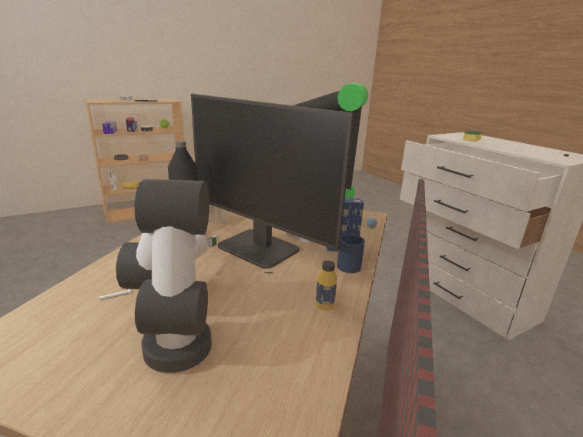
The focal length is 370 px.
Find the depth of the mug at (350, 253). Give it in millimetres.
About 1018 millimeters.

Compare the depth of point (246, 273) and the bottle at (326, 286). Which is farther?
Point (246, 273).

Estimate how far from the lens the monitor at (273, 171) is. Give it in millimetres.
About 1022 millimeters.

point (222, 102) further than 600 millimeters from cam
Yes.

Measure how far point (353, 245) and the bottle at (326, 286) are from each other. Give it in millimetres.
About 196 millimeters.

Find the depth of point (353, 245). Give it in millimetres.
About 1008 millimeters.

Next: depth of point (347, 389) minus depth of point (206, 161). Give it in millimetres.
About -522 millimeters.

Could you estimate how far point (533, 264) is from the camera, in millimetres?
About 1603 millimeters.

